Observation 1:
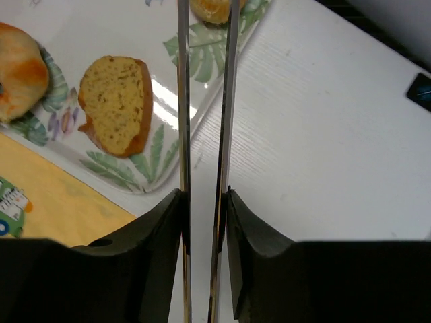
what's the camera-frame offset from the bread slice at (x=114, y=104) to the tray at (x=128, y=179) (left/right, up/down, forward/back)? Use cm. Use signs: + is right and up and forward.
0.6, -7.9, 2.7
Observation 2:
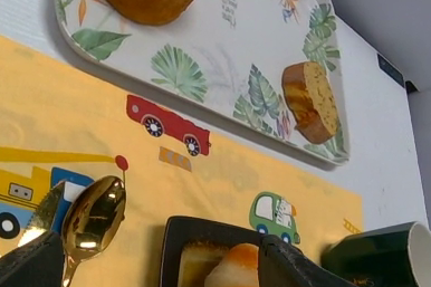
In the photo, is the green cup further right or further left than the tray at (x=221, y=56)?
right
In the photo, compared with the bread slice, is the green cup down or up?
down
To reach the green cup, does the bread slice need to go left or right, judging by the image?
right
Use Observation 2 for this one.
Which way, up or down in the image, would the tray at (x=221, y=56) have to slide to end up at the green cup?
down
